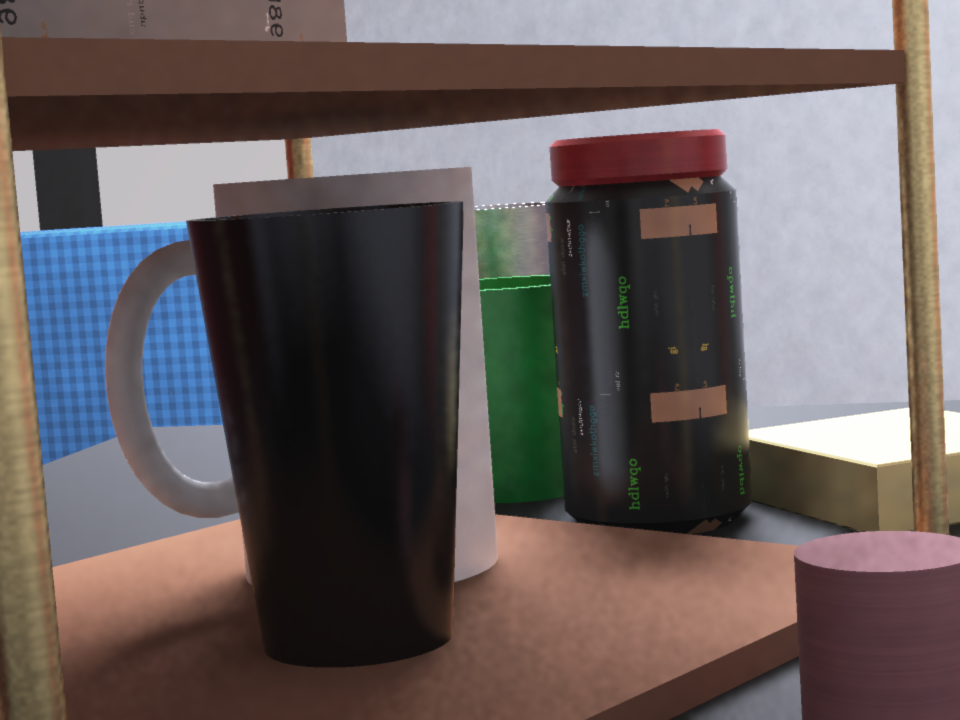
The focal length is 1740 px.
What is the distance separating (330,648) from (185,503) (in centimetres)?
9.0

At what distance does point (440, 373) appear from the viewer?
40.7 centimetres

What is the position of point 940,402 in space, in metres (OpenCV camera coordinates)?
(0.122, 0.011, 0.463)

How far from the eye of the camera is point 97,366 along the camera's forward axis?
1.910 metres

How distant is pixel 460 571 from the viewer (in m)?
0.485

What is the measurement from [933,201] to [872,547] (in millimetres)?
138

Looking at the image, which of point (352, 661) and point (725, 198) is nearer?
point (352, 661)

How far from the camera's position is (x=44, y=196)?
12.371 ft

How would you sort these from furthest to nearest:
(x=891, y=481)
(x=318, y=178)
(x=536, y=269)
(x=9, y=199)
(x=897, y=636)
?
(x=536, y=269) > (x=891, y=481) > (x=318, y=178) > (x=897, y=636) > (x=9, y=199)

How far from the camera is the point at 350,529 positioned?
39.9 centimetres

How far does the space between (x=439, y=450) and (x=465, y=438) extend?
76 millimetres

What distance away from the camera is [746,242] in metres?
4.786

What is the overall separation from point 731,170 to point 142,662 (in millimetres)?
4477

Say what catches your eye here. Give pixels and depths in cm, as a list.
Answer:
- jar (649, 331): 54.8 cm

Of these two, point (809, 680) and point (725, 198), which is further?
point (725, 198)

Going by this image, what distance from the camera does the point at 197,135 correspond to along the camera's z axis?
49.4cm

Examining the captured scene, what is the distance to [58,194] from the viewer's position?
376.3cm

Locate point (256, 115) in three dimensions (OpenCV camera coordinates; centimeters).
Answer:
(-4.9, -5.3, 38.0)
